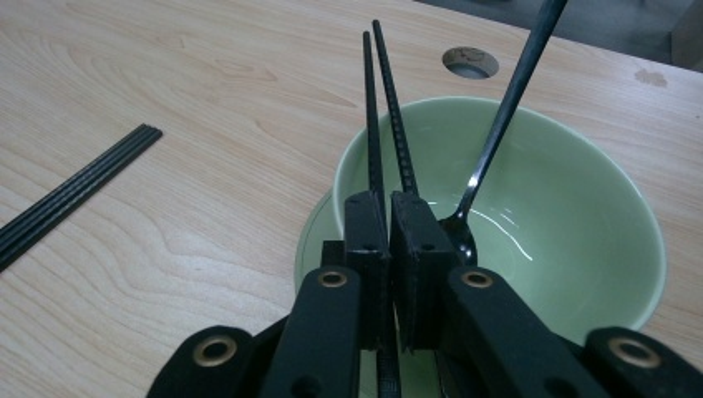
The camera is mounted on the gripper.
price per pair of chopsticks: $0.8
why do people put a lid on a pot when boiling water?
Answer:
it keeps the heat in so the water boils faster.
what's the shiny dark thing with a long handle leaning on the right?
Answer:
a black spoon
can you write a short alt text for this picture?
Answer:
a robot gripper holds dark chopsticks over a pale green bowl with a spoon in it, on a wooden table.
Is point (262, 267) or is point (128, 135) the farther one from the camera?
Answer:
point (128, 135)
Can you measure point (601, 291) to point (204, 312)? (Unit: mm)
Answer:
176
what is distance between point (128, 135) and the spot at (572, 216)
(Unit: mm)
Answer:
273
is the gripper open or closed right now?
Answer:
it's nearly closed, with its jaws close together around the chopsticks.
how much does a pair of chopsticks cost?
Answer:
a pair of chopsticks costs $0.8.
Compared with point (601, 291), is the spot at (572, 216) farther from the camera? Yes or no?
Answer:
yes
